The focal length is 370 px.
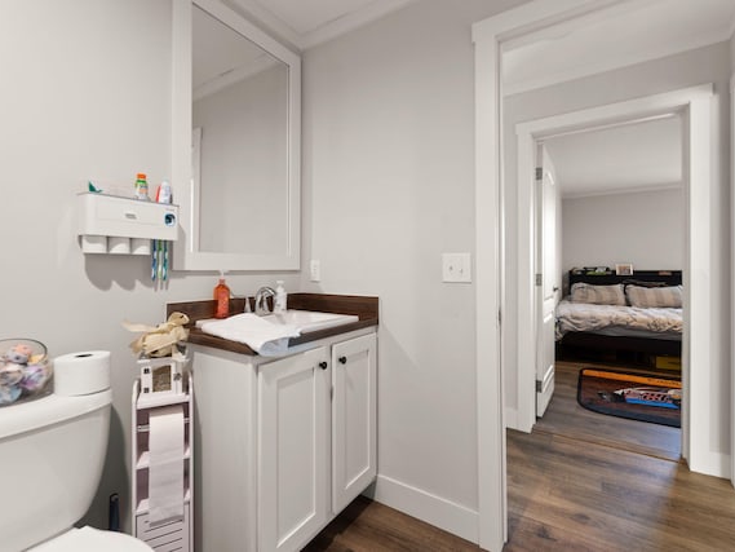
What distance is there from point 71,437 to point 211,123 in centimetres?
125

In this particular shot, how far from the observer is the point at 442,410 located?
5.22 feet

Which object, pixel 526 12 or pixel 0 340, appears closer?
pixel 0 340

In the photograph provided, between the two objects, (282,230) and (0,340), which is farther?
(282,230)

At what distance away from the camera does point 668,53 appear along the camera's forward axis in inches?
84.9

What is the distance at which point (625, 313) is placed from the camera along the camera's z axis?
4416 millimetres

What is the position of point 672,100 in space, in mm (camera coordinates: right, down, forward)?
(1700, -982, 2113)

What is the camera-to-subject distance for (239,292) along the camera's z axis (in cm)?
166

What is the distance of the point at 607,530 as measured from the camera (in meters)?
1.60

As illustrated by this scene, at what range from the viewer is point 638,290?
17.5 feet

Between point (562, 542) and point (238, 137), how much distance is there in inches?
87.7

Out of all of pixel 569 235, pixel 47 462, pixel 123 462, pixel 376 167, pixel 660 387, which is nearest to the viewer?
pixel 47 462

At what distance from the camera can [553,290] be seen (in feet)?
10.9

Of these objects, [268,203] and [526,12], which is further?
[268,203]

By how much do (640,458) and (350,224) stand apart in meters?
2.17

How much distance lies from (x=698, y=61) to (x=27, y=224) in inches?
125

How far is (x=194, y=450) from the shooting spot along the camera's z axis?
4.23ft

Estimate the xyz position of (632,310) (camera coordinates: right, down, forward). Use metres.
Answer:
(3.25, 0.43, 4.64)

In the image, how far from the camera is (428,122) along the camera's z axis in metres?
1.61

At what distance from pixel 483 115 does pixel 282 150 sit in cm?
100

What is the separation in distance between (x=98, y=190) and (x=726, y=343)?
9.62 ft

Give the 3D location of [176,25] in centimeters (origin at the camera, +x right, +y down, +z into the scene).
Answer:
(-74, -97, 141)

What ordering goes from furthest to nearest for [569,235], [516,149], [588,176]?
1. [569,235]
2. [588,176]
3. [516,149]
